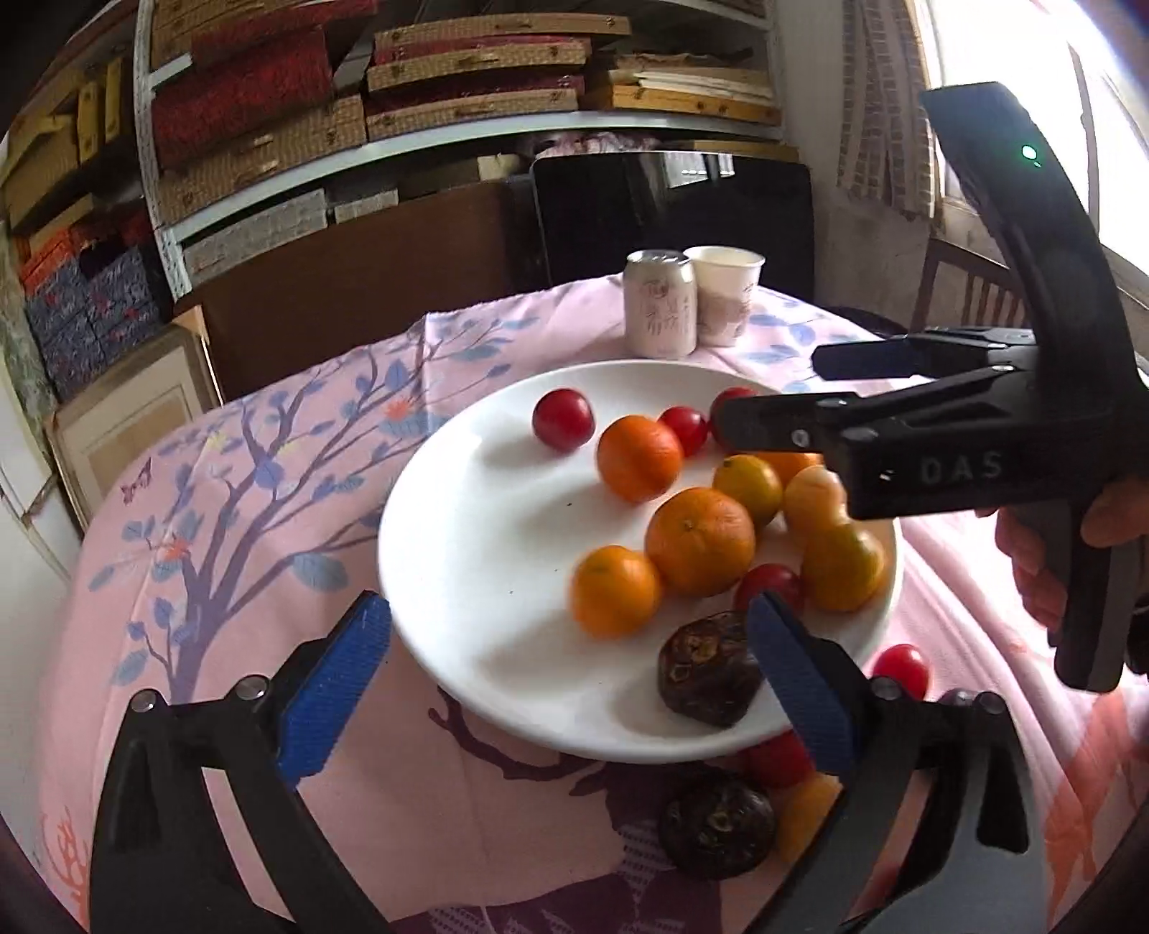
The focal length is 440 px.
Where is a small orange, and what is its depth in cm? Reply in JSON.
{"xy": [616, 591], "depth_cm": 15.8}
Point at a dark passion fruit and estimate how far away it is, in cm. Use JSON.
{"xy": [708, 680], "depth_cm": 13.1}
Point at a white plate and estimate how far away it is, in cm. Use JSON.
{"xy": [460, 575], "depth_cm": 20.5}
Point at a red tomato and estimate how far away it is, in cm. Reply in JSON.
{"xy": [902, 665], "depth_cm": 12.7}
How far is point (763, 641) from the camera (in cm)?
9.7
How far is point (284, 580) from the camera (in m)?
0.219
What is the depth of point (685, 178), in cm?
96.7
